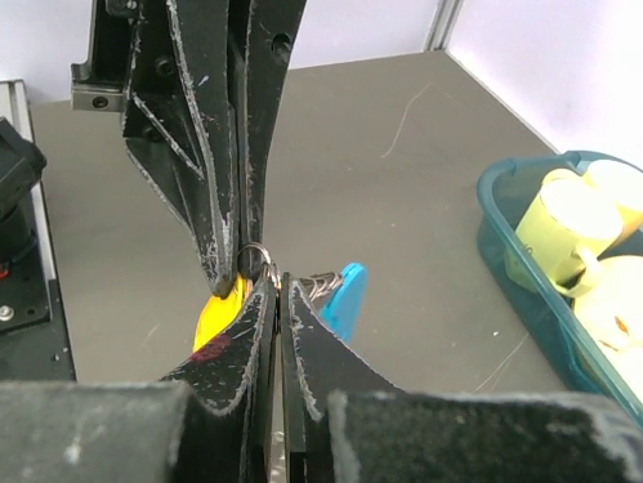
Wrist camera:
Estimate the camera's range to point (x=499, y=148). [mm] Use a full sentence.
Seen from the camera, point (x=499, y=148) lies at a depth of 760 mm.

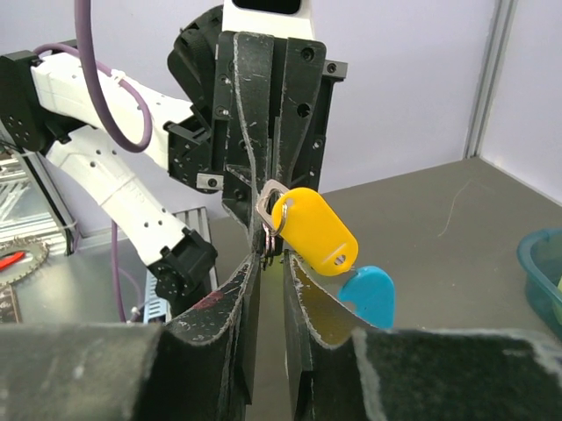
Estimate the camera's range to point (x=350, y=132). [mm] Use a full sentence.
Seen from the camera, point (x=350, y=132) lies at a depth of 809 mm.

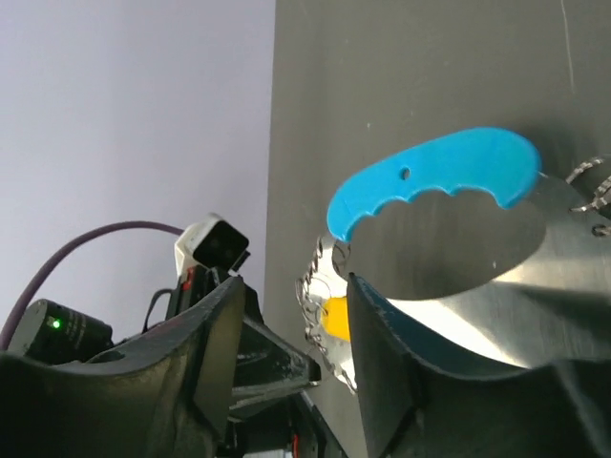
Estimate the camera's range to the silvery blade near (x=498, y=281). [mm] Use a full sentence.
Seen from the camera, the silvery blade near (x=498, y=281) lies at a depth of 168 mm.

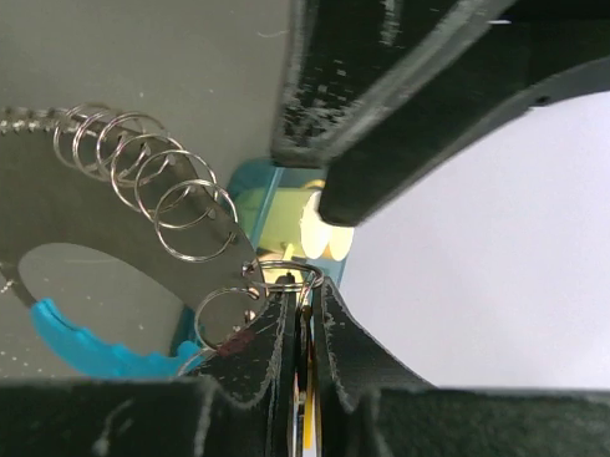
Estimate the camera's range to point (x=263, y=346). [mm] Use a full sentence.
Seen from the camera, point (x=263, y=346) lies at a depth of 95 mm.

